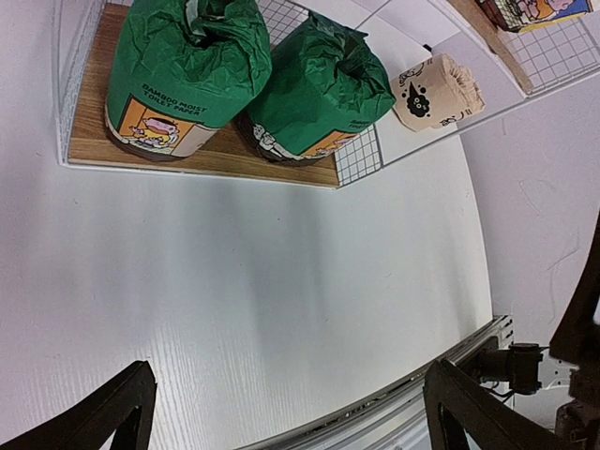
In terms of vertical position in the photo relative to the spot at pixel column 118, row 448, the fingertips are further up.
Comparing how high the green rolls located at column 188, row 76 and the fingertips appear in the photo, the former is higher.
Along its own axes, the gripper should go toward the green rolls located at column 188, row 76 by 6cm left and 9cm up.
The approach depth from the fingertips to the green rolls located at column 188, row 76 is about 12cm.
